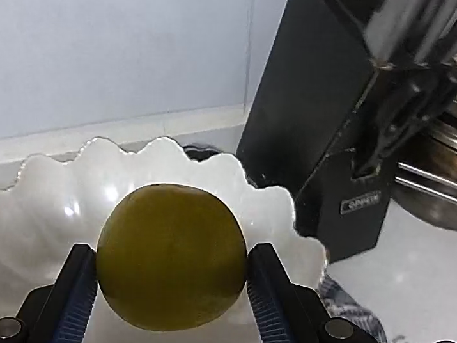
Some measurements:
Input: Is the knife block at <320, 94> closer to the image's left edge than to its right edge?
(A) yes
(B) no
Output: (B)
Input: If the camera fired its flash, would the green round fruit at <171, 255> catch less of that light than the knife block at <320, 94>?
(A) yes
(B) no
Output: (B)
Input: Which way should I push the knife block at <320, 94> to get it closer to the green round fruit at <171, 255>: right or left, from the camera's view?
(A) left
(B) right
Output: (A)
Input: If a photographer sorted just the green round fruit at <171, 255> and the knife block at <320, 94> into near and far layers, would the knife block at <320, 94> go in the background or the foreground?
(A) the background
(B) the foreground
Output: (A)
